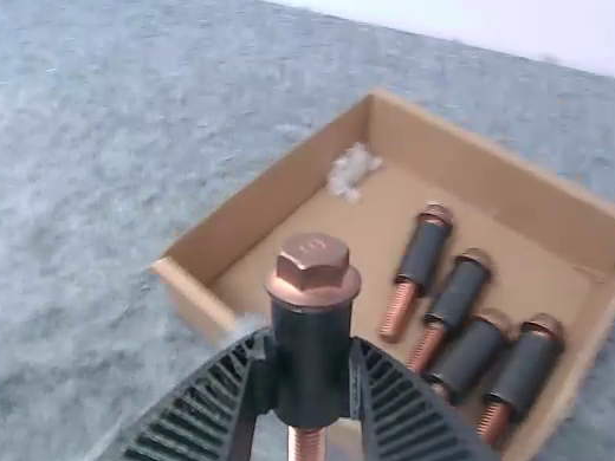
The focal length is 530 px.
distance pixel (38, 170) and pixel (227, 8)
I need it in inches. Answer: Somewhere around 8 in.
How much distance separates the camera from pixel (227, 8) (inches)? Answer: 17 in or so.
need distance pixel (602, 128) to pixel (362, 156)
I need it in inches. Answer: 7 in or so.
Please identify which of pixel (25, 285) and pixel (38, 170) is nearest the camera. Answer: I'd say pixel (25, 285).
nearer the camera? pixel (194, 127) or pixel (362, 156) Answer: Pixel (362, 156) is closer.
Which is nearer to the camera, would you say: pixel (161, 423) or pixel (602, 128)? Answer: Pixel (161, 423), it seems.
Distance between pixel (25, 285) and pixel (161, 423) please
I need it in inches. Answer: Roughly 8 in.
